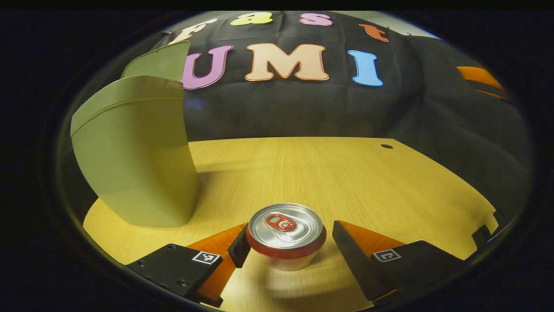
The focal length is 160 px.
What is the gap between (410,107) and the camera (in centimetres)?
51.0

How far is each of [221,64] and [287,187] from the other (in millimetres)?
661

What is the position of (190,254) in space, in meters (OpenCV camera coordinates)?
(-0.057, 0.068, 0.069)

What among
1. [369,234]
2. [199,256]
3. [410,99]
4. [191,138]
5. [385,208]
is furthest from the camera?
[191,138]

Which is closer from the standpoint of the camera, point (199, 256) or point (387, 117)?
point (199, 256)

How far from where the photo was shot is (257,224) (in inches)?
4.74

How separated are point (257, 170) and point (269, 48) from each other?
1.904 ft

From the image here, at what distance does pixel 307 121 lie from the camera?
718mm

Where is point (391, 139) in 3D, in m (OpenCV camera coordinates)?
(0.568, -0.106, 0.631)

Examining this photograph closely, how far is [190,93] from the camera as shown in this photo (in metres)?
0.64

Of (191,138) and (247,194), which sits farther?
(191,138)

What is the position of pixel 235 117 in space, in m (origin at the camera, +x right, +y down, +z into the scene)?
(-0.201, -0.211, 0.720)

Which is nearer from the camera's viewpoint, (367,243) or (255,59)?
(367,243)

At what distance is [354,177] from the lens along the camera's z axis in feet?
1.11

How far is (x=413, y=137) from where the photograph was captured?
53.8 centimetres

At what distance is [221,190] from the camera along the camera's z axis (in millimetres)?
311

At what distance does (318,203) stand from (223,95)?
2.170 feet

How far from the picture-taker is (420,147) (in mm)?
533

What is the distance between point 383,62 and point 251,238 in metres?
0.86

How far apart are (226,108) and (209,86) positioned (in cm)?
15.3

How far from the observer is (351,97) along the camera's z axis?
61.9 centimetres

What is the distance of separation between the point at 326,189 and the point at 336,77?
1.896 feet

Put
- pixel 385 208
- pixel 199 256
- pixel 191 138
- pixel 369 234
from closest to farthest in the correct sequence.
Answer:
pixel 199 256 < pixel 369 234 < pixel 385 208 < pixel 191 138
